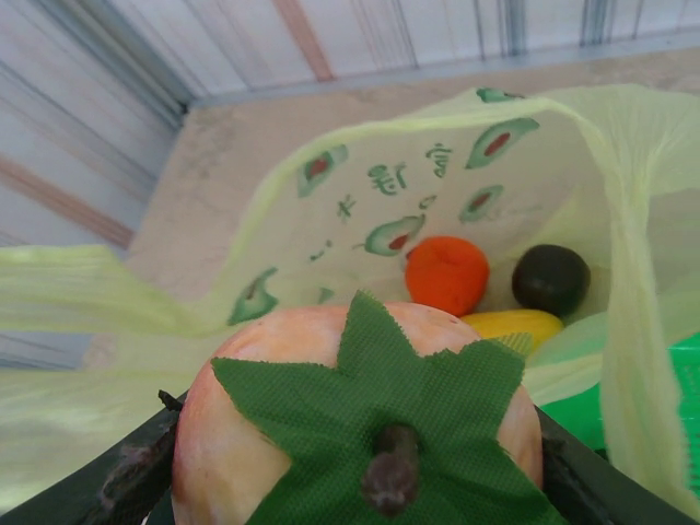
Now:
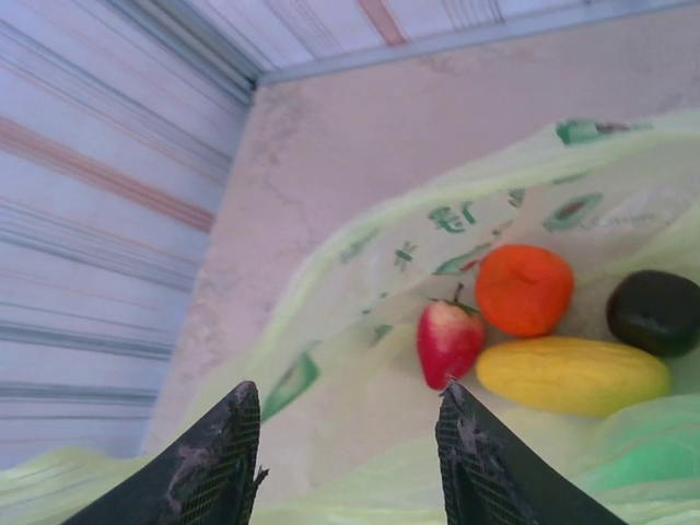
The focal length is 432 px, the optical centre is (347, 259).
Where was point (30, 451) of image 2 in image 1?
out of view
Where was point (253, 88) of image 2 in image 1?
[184, 111]
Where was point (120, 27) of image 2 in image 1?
[52, 32]
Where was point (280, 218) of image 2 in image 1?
[209, 227]
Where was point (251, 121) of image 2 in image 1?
[180, 140]
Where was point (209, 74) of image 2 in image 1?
[140, 93]
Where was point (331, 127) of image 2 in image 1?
[264, 145]
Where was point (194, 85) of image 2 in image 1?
[123, 101]
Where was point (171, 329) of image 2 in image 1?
[73, 350]
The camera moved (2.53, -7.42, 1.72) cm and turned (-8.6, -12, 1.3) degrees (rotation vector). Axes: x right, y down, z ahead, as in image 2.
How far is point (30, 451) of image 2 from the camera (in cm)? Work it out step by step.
Same point in image 1: out of view, so can't triangulate
Estimated depth ~ 56.0 cm
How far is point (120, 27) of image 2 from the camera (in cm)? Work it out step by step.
Same point in image 1: (52, 32)
Lens distortion: small
Corrected for the turn = (52, 32) rotated by (8.6, 12, -1.3) degrees = (145, -19)
Disparity in y = -19 - 27 = -46 px
Pixels from centre = -19 - 259 = -278 px
Depth = (focal length * move down - pixels from centre * move ahead) / disparity = (432 * (-7.42) - (-278) * 1.72) / (-46) = (-3205.44 - (-478.16)) / (-46) = -2727.28 / (-46) = 59.3 cm
